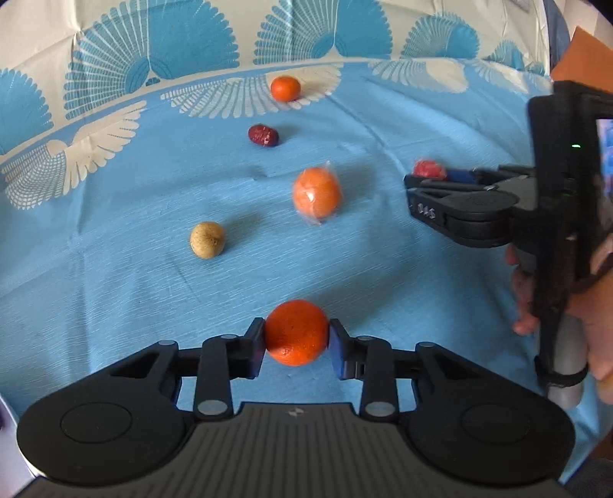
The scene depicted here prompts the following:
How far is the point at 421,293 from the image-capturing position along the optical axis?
0.604 ft

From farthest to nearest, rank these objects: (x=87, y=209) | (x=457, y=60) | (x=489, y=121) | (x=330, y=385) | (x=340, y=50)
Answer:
1. (x=457, y=60)
2. (x=340, y=50)
3. (x=489, y=121)
4. (x=87, y=209)
5. (x=330, y=385)

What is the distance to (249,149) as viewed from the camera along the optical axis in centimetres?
26.5

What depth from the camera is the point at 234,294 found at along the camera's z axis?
0.18 m

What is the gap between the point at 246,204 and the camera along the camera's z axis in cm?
22.6

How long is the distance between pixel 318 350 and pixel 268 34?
17.40 inches

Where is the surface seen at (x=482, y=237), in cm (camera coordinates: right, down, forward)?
(9.2, -0.9, 12.1)

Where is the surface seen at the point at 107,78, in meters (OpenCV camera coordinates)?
(-0.272, -0.252, 0.278)

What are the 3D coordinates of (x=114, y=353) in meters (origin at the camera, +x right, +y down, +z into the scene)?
(-0.125, 0.066, 0.157)

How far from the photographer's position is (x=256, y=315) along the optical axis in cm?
17.6

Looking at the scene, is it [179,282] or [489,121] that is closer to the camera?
[179,282]

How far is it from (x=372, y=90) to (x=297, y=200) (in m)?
0.25

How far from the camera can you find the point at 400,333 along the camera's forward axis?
0.553 feet

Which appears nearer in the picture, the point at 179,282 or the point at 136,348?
the point at 136,348

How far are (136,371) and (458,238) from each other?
154 millimetres

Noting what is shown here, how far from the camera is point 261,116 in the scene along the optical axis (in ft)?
0.99

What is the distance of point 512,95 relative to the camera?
1.350 feet

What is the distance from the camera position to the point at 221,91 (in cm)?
33.8

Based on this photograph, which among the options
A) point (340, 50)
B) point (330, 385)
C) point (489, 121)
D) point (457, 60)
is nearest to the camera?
point (330, 385)

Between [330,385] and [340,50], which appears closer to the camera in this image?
[330,385]

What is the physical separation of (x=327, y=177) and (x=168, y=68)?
0.32 m

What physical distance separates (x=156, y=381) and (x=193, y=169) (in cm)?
22.7

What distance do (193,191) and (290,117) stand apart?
14.6 cm
